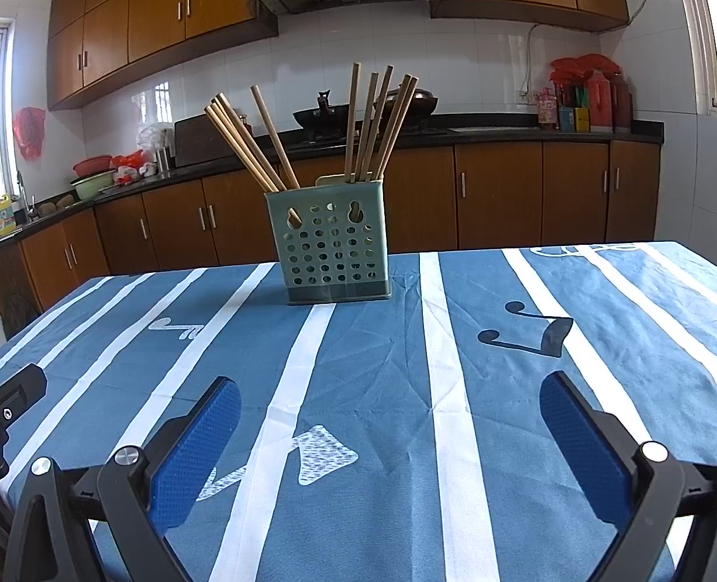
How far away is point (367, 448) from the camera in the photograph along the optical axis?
0.242 meters

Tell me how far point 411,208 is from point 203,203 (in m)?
0.989

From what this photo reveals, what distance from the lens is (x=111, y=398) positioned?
0.307 metres

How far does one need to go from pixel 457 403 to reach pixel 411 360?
71mm

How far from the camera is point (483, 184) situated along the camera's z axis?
1.498 m

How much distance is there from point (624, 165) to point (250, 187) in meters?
1.843

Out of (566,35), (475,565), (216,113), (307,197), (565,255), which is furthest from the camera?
(566,35)

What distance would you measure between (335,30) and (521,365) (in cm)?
214.3

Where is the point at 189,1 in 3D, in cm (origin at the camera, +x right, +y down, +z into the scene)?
(-96.2, -152.1, 130.9)

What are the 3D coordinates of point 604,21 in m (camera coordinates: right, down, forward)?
(1.391, -1.564, 1.278)

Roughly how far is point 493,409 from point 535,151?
152.6cm

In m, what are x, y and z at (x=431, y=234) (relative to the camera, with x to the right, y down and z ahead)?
(0.331, -0.258, 1.617)

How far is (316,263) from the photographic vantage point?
435 millimetres

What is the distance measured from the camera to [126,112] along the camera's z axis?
1946 mm

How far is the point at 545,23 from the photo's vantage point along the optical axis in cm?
153.8

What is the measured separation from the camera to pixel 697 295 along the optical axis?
1.070ft

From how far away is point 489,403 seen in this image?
262 millimetres

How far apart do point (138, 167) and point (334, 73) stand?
4.625ft

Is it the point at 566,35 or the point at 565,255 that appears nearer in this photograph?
the point at 565,255

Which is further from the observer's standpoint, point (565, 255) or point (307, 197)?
point (565, 255)

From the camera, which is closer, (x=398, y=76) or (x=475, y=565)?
(x=475, y=565)

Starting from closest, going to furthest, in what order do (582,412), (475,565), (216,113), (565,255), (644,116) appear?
(582,412), (475,565), (216,113), (565,255), (644,116)

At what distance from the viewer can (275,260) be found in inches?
67.00
